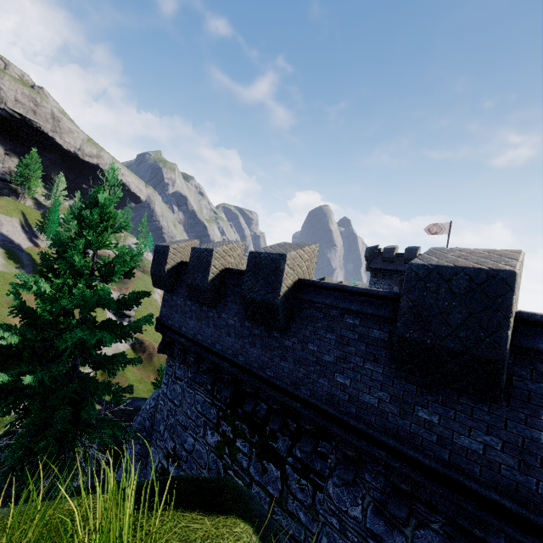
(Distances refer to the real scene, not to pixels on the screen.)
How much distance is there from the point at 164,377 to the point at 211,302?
203 inches

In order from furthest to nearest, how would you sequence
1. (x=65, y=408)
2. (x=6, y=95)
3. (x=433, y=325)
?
(x=6, y=95)
(x=65, y=408)
(x=433, y=325)

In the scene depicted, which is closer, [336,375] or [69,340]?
[336,375]

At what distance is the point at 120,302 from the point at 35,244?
6154cm

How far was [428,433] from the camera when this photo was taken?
4.32m

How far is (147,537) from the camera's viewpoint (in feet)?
7.55

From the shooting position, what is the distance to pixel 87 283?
9.69 m

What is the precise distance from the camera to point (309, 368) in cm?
600

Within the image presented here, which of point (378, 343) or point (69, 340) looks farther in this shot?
point (69, 340)

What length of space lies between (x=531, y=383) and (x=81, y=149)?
91.0 m

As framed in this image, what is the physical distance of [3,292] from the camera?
40000mm

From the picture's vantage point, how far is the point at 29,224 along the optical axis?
57.9m

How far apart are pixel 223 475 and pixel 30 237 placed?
68923 mm

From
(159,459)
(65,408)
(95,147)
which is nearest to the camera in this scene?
(65,408)

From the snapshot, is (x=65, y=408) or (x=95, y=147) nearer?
(x=65, y=408)

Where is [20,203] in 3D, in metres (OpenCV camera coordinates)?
(-54.19, -14.76, 58.69)

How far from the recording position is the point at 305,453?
6.32m

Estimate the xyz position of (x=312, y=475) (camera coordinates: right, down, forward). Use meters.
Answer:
(0.93, 4.59, 6.11)

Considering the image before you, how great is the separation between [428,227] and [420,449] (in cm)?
3515

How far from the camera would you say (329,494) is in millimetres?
5785

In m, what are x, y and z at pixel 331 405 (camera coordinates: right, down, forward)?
(1.22, 2.72, 5.52)

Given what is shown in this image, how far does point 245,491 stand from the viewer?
353 cm

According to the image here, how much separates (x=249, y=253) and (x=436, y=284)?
4.37m
